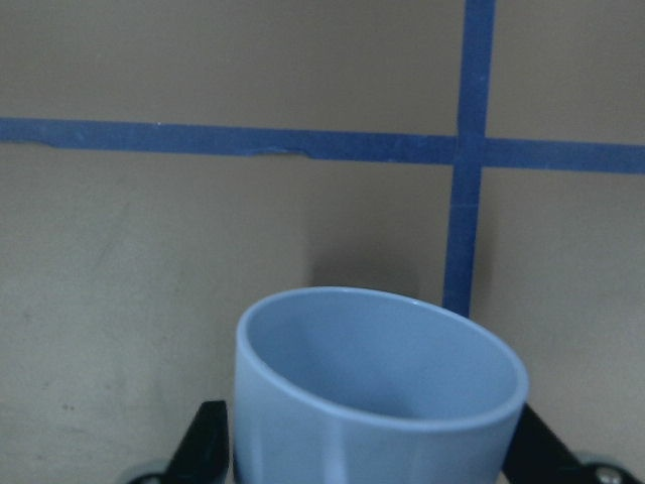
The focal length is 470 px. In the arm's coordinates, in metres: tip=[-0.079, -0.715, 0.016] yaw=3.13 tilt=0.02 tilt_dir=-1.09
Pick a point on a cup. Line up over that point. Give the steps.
Cup: at (366, 387)
Where the gripper would land: (359, 412)
Error right in the image ≈ 0.002 m
Error up in the image ≈ 0.009 m
Image right, in the arm's axes = (cos(yaw), sin(yaw)) = (cos(3.13), sin(3.13)) = (-1.000, 0.012)
Image up, in the arm's axes = (-sin(yaw), cos(yaw)) = (-0.012, -1.000)
Move = error right · image right + error up · image up = 0.002 · (-1.000, 0.012) + 0.009 · (-0.012, -1.000) = (-0.002, -0.009) m
Goal = tip + move = (-0.079, -0.715) + (-0.002, -0.009) = (-0.081, -0.724) m
Length of the move = √((-0.002)² + (-0.009)²) = 0.009 m
Lined up before the move (within 0.02 m)? 0.009 < 0.02, so yes
